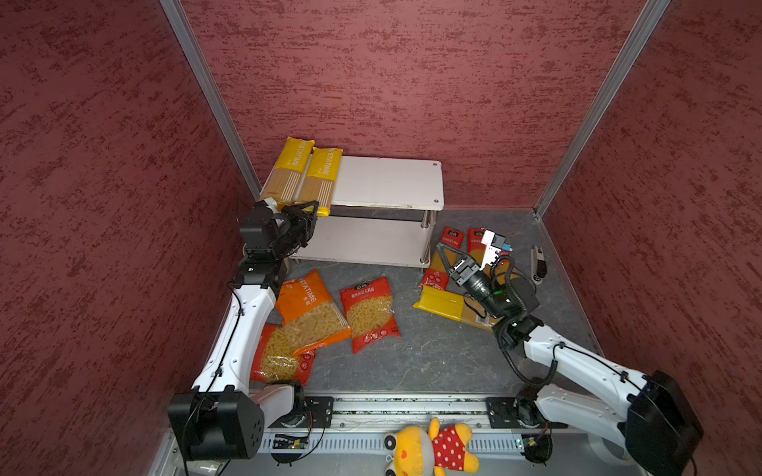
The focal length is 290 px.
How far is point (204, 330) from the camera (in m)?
0.875
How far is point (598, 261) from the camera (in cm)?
92.9
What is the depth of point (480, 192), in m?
1.202
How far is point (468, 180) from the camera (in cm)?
114.8
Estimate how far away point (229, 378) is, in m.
0.407
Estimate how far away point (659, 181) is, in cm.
72.1
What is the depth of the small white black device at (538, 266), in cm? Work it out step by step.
Edge pixels: (538, 246), (538, 285)
Real size ≈ 14.6 cm
Size in the image = 285 − 246 = 39 px
Distance = focal length × real size ÷ size in the image = 290 × 14.6 ÷ 39 = 108.6 cm
